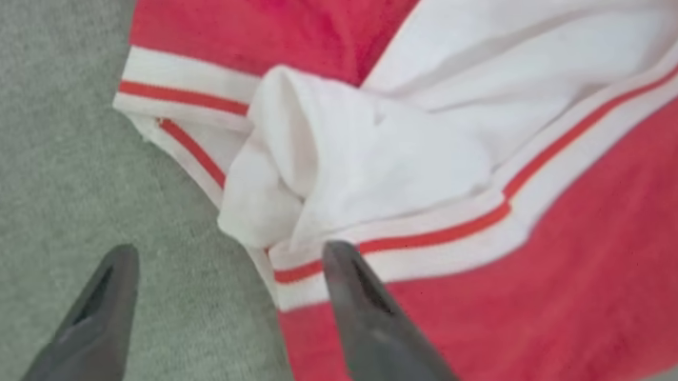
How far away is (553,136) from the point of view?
0.160 metres

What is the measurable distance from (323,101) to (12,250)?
0.114m

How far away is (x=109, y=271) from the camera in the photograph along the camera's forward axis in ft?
0.278

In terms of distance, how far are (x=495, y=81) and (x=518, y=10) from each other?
0.075 feet

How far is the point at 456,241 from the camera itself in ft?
0.503

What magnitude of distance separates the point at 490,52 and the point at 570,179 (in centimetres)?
4.7

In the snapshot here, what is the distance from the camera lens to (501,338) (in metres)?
0.159

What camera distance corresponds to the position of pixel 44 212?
141 millimetres

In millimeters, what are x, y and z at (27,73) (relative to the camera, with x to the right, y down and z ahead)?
(-105, -40, 140)

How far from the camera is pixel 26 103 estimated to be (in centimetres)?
14.0

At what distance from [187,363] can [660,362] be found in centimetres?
15.7

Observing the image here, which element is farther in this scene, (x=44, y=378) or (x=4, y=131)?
(x=4, y=131)

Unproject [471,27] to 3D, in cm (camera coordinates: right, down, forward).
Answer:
(3.9, -4.9, 15.1)

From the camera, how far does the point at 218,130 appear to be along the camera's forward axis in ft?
0.452

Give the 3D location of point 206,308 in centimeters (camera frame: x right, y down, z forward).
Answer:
(-4.4, 3.9, 15.2)

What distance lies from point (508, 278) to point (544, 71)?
6.4 cm

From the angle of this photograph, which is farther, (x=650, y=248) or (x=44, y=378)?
(x=650, y=248)

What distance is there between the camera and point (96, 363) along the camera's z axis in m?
0.069

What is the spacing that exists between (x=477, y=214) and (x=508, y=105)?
3.4 centimetres

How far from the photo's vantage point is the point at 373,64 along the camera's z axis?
146mm
